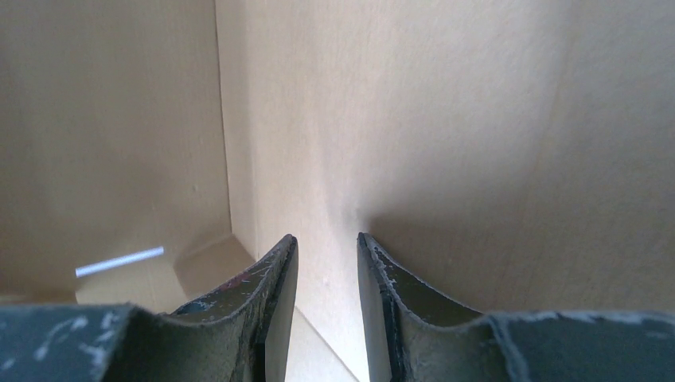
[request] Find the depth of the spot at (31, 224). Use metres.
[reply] 0.222 m
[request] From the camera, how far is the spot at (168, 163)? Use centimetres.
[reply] 25.7 cm
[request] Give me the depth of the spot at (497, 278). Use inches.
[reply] 4.1 in
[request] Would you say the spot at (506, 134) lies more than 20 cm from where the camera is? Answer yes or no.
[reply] no
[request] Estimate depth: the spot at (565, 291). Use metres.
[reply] 0.089 m
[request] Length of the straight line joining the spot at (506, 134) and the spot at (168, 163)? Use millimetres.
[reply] 238 mm
